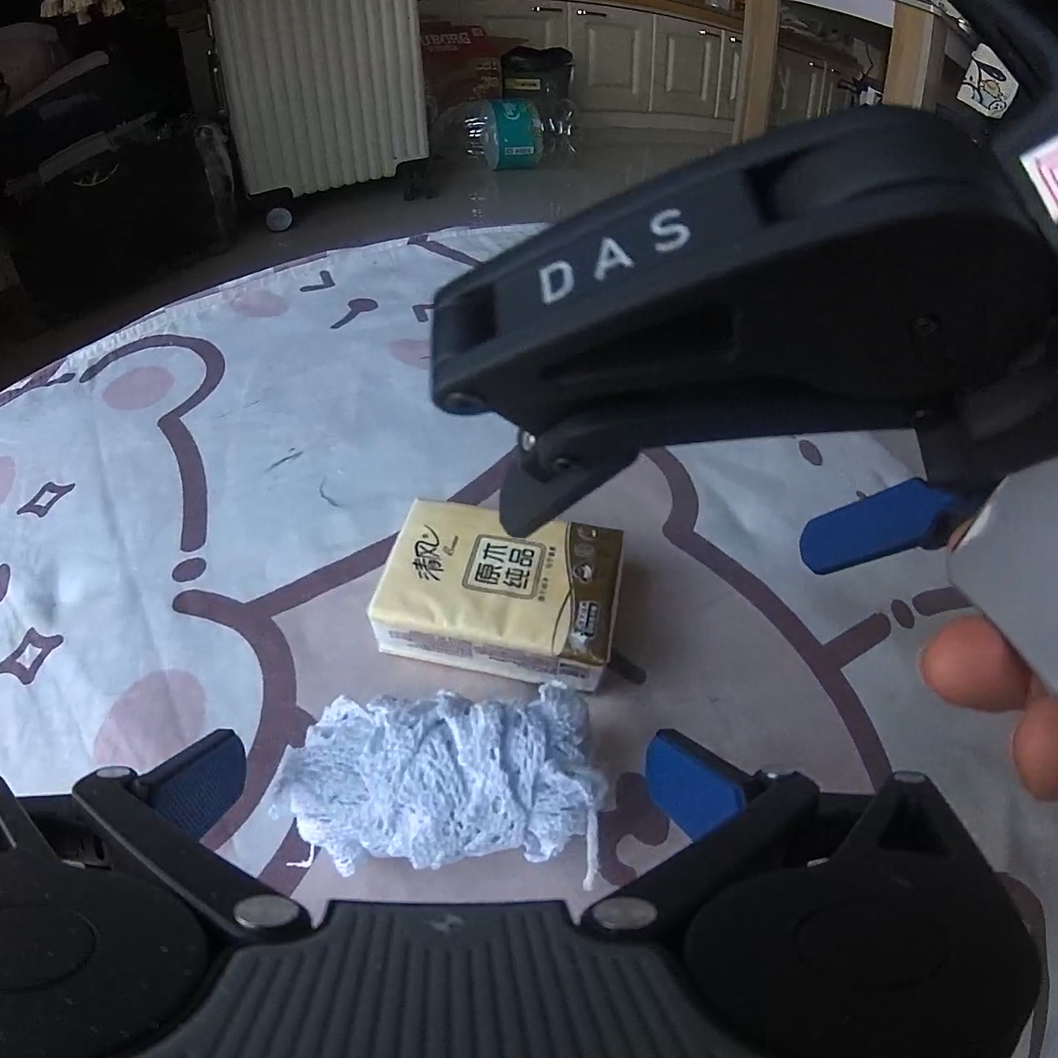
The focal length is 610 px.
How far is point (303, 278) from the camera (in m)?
0.36
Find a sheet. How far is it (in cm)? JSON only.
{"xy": [121, 504], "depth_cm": 25.5}
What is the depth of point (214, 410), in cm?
29.4
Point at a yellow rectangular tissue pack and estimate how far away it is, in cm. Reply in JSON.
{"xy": [500, 606], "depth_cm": 17.8}
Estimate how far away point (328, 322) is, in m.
0.34
